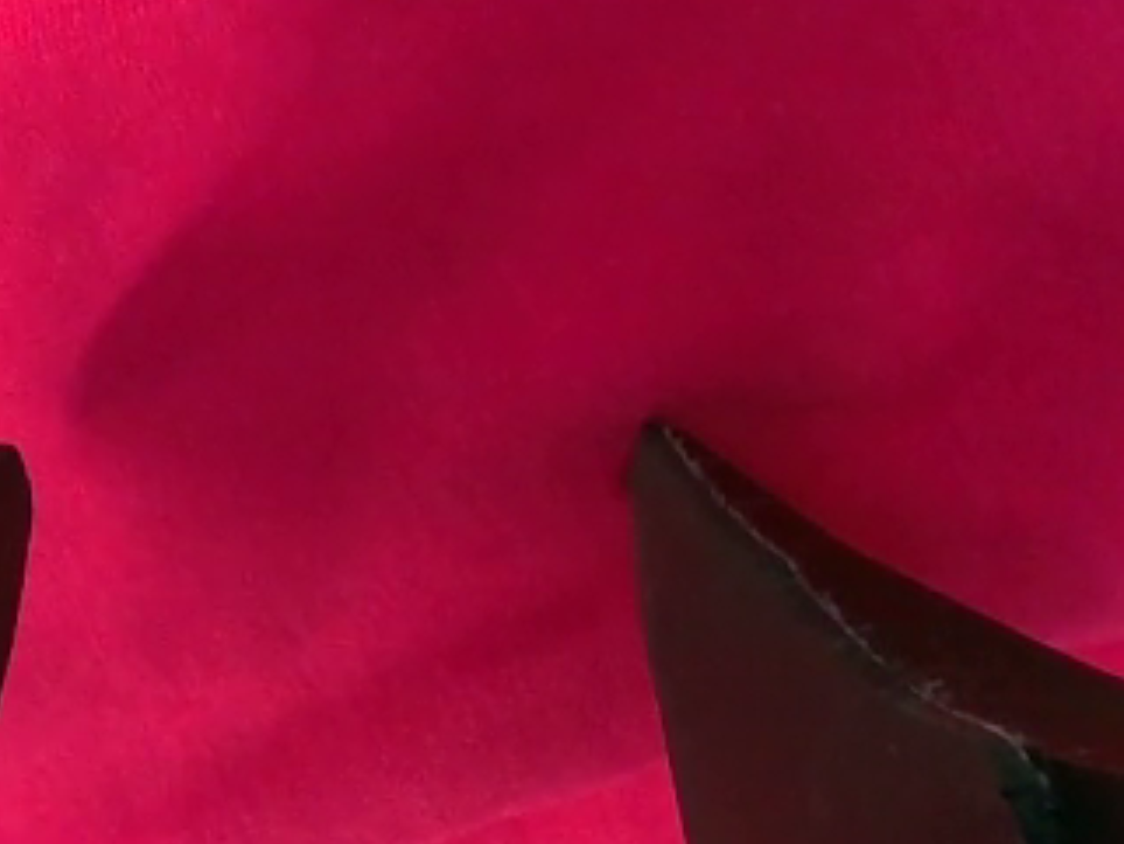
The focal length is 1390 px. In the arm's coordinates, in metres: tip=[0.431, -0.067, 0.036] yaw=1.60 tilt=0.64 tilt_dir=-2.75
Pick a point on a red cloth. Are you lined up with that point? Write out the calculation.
Red cloth: pixel (863, 5)
Spot straight below the gripper: (330, 467)
Error right in the picture ≈ 0.051 m
Error up in the picture ≈ 0.050 m
Picture right, in the arm's axes = (cos(yaw), sin(yaw)) = (cos(1.60), sin(1.60)) = (-0.029, 1.000)
Picture up, in the arm's axes = (-sin(yaw), cos(yaw)) = (-1.000, -0.029)
Move = error right · picture right + error up · picture up = 0.051 · (-0.029, 1.000) + 0.050 · (-1.000, -0.029) = (-0.051, 0.050) m
New position = tip + move = (0.431, -0.067) + (-0.051, 0.050) = (0.380, -0.017) m
Length of the move = √((-0.051)² + 0.050²) = 0.071 m
Lined up (within 0.02 m)? 0.071 ≥ 0.02, so no
